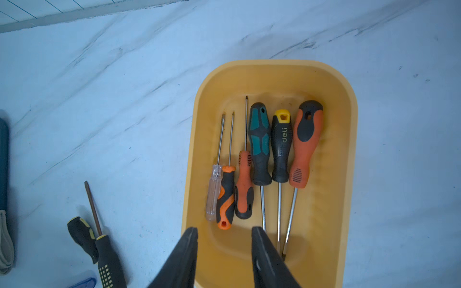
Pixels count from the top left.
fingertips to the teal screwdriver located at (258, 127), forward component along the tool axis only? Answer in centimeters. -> Roughly 12.6 cm
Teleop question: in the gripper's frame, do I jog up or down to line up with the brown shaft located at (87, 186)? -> Down
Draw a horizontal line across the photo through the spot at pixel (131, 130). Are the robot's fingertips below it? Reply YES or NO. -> YES
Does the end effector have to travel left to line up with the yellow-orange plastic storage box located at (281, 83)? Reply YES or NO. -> NO
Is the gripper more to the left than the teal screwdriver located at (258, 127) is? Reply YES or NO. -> YES
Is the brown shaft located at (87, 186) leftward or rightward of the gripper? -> Left
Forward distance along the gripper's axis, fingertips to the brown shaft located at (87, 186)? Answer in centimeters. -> Roughly 16.7 cm
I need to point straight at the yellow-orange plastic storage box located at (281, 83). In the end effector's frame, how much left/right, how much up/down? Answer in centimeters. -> 6.8 cm right, 6.1 cm up
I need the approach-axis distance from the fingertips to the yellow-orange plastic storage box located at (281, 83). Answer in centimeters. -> Roughly 14.8 cm
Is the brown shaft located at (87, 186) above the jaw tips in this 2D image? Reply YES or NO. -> YES
